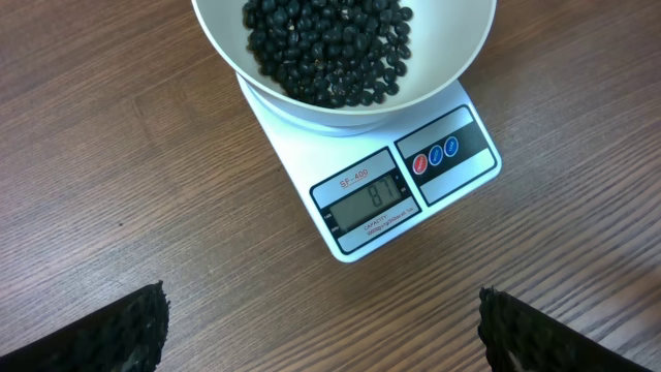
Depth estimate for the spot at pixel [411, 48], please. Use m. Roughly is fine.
0.24 m
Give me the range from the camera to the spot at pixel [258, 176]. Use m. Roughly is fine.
0.26 m
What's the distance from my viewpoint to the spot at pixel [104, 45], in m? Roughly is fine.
0.27 m
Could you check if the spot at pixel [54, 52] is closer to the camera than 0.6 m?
yes
